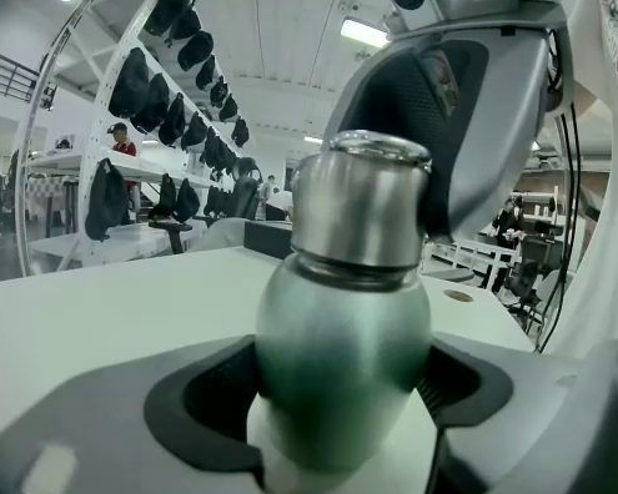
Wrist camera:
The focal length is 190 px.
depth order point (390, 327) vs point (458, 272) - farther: Point (458, 272)
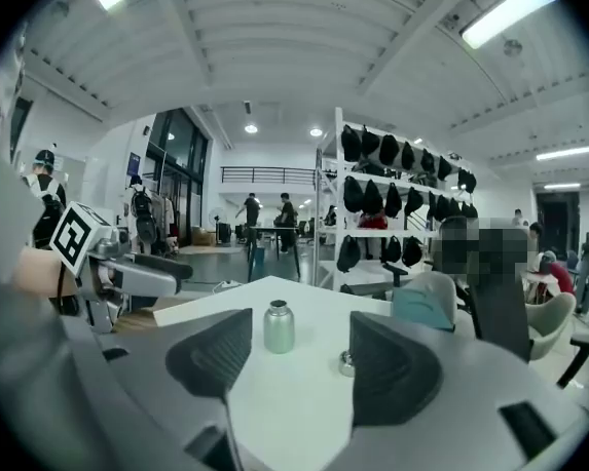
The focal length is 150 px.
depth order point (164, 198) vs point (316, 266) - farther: Point (164, 198)
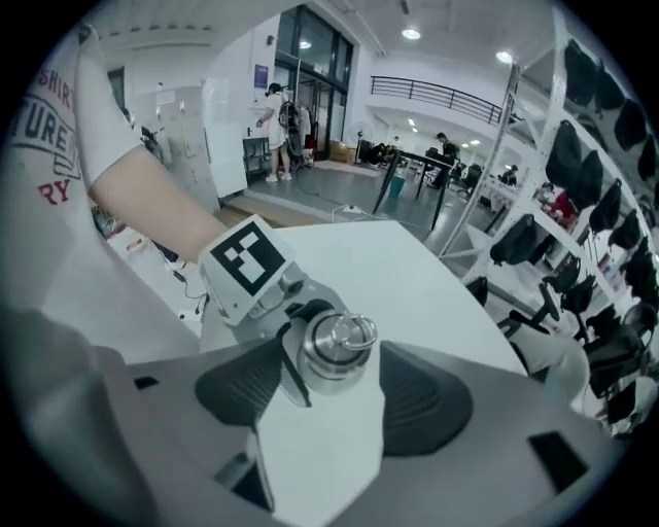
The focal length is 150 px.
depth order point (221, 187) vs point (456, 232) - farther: Point (221, 187)
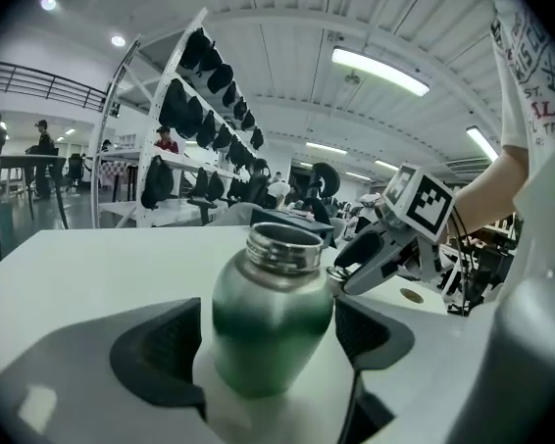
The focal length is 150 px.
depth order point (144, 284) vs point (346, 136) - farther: Point (346, 136)
